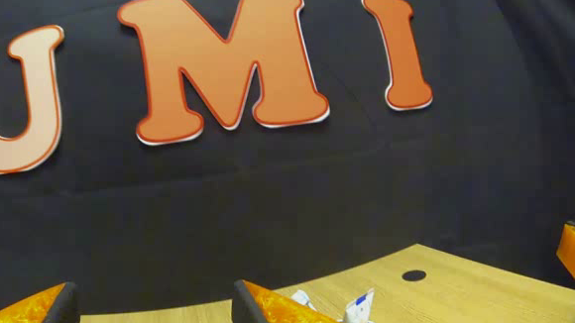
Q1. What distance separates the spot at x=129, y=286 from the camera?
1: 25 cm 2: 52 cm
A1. 2

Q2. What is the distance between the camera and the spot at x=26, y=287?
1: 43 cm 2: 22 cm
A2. 1

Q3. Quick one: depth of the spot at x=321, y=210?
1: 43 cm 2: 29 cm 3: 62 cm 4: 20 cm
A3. 3

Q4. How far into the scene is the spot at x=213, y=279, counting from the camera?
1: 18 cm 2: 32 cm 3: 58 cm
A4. 3

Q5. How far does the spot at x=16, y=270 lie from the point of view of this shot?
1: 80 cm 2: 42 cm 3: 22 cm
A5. 2

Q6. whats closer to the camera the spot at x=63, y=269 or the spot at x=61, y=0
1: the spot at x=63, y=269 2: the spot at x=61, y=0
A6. 2

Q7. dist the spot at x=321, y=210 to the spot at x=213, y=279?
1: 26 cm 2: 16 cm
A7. 1

